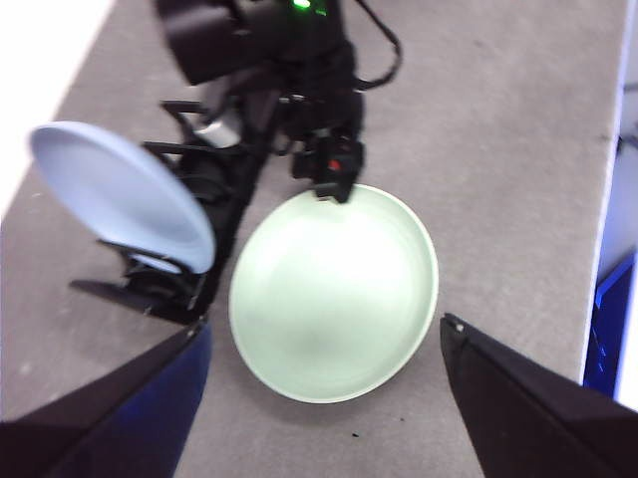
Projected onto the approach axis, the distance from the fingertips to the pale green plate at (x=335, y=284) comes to 0.269 m.
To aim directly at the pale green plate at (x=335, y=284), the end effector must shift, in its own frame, down.
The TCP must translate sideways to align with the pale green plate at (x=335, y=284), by 0.008 m to the right.
